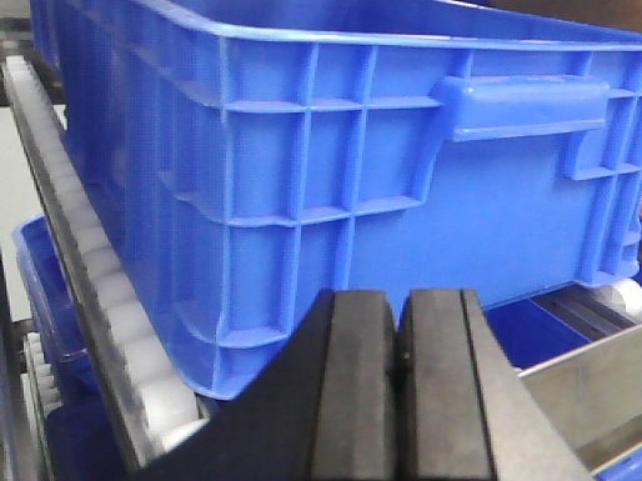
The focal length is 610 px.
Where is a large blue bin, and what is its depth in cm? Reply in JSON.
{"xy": [376, 121], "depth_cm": 27.3}
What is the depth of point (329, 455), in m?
0.070
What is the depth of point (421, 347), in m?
0.091
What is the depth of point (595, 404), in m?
0.337
